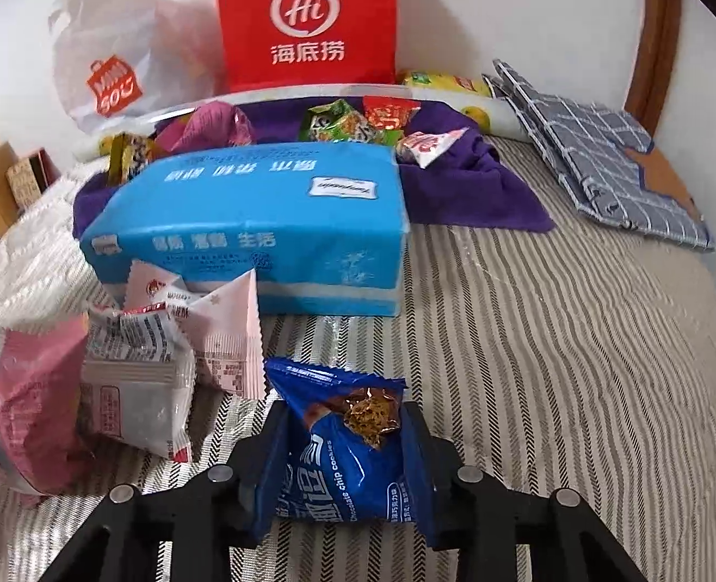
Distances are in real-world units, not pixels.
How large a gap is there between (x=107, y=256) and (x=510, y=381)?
0.196 metres

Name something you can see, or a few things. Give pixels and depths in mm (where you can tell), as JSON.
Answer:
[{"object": "shiny blue cookie packet", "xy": [344, 446], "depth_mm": 97}, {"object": "bigger pink snack bag", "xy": [20, 391]}, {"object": "grey checked cloth", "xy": [594, 151], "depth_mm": 299}, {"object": "green snack bag", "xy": [339, 123], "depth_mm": 243}, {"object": "purple towel", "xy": [469, 194], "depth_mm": 202}, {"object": "small red snack bag", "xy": [389, 112], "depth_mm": 284}]

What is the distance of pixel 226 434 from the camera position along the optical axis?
116 millimetres

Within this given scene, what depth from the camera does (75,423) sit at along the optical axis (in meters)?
0.089

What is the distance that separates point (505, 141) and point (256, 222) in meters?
0.365

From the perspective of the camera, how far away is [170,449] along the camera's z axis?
4.19 inches

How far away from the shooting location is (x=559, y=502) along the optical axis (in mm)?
58

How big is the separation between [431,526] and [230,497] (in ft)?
0.160

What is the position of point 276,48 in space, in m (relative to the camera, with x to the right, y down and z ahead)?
(-0.101, -0.321, 0.345)

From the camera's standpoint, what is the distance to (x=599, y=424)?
0.117 meters

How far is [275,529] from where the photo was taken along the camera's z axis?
0.093m

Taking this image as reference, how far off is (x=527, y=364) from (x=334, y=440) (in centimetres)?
9.9

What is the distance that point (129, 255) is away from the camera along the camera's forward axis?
127 mm

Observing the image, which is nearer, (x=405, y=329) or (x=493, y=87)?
(x=405, y=329)

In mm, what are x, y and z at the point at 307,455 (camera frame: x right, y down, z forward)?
(-16, 52, 97)

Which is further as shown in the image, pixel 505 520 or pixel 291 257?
pixel 291 257

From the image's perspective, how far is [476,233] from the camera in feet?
0.696

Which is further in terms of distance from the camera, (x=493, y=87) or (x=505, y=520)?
(x=493, y=87)
